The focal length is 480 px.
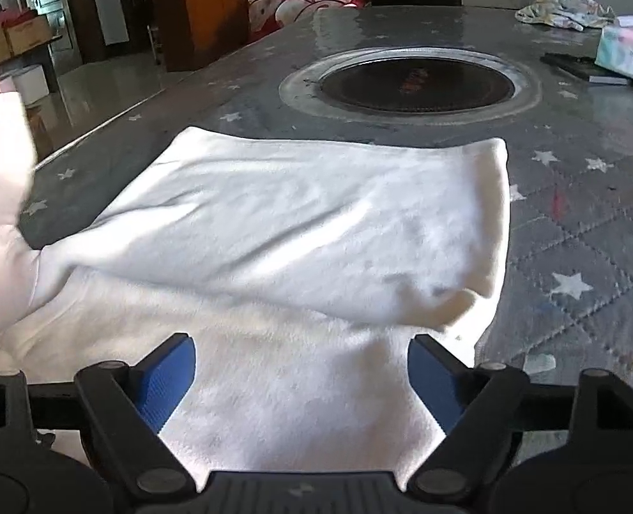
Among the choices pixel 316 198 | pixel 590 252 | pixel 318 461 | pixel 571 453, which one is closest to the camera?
pixel 571 453

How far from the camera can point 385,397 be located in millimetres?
186

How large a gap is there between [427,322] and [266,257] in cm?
10.3

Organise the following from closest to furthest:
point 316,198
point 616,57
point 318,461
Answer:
point 318,461 → point 316,198 → point 616,57

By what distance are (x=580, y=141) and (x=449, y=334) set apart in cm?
27.5

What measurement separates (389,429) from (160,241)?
0.629 ft

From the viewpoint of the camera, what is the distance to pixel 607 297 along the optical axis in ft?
0.718

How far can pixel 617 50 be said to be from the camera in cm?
45.6

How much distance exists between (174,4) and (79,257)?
3378 mm

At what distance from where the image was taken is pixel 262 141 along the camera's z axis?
0.397 metres

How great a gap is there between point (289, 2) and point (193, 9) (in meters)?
0.730

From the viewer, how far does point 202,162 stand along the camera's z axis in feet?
1.245

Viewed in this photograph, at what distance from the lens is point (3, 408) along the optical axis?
0.069 metres

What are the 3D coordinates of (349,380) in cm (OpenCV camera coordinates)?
(1.4, 5.2, 19.5)

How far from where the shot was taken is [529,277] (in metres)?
0.240

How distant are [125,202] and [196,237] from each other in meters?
0.087

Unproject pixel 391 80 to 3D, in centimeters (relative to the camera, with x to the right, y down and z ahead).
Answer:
(9.0, -20.8, 53.1)

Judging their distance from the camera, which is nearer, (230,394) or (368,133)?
(230,394)

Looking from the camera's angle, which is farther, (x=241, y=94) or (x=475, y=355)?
(x=241, y=94)

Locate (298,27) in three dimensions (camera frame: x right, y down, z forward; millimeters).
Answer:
(-33, -455, 866)

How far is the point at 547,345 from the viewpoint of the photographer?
0.663 ft

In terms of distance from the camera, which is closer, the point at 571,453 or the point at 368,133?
the point at 571,453

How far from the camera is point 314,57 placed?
65.0cm
